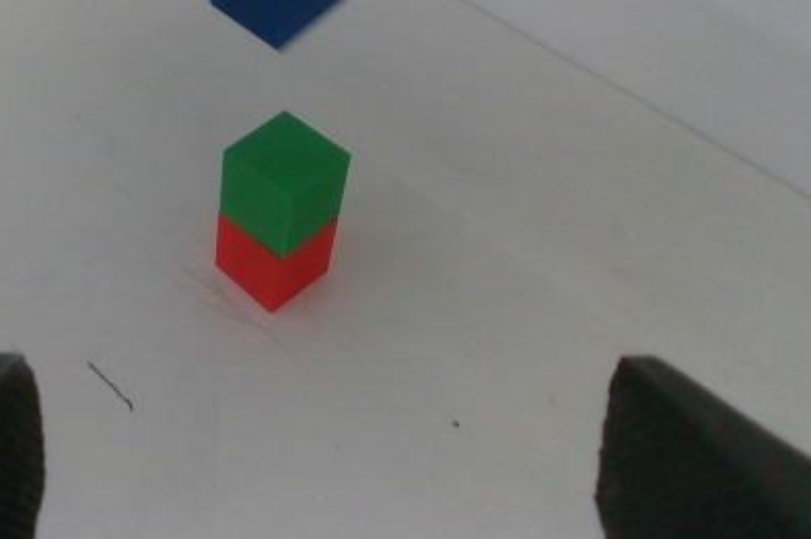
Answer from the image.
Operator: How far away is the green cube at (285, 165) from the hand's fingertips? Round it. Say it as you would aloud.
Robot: Thirty-eight centimetres.
